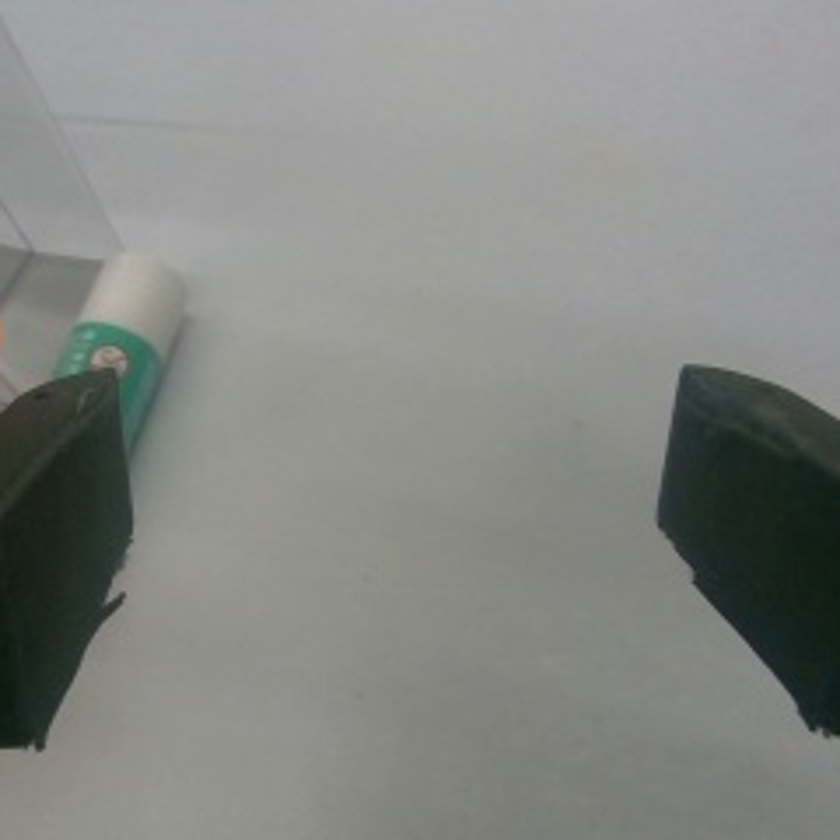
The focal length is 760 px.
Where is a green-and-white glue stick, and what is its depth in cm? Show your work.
Pixel: (127, 323)
Opposite edges: (76, 326), (163, 362)
Apparent span = √((163 − 76)² + (362 − 326)²) = 94 px
Actual span ≈ 2.4 cm
Depth = focal length × actual span / apparent span = 760 × 2.4 / 94 = 19.4 cm
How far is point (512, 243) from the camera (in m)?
0.226
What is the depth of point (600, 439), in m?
0.185
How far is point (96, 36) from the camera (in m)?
0.332
